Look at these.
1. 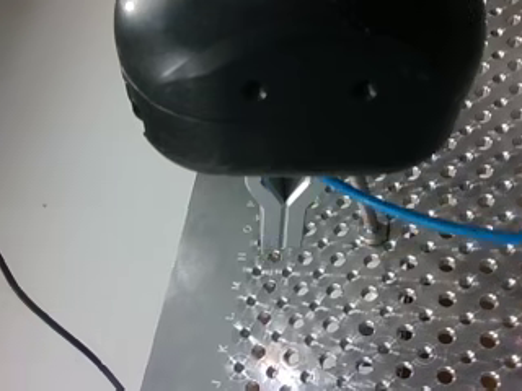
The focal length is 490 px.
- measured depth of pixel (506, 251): 27.2cm.
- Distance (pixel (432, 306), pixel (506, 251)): 4.9cm.
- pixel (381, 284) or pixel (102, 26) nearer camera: Pixel (381, 284).
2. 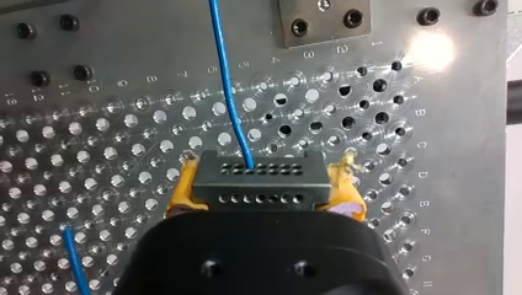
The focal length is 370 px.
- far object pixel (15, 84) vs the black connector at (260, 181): Pixel (15, 84).
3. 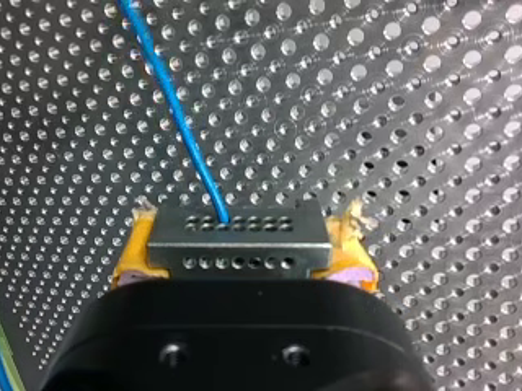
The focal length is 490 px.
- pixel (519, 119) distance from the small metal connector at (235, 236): 22.2cm.
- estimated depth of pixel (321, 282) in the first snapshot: 29.6cm.
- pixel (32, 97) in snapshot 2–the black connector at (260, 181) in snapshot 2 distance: 20.8cm.
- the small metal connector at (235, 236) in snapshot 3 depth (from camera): 11.4cm.
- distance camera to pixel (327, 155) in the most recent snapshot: 32.1cm.
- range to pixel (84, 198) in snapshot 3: 41.7cm.
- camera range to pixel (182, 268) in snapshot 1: 33.1cm.
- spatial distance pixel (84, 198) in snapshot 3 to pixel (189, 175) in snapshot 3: 11.4cm.
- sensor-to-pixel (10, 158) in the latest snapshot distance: 42.4cm.
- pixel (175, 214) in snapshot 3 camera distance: 12.4cm.
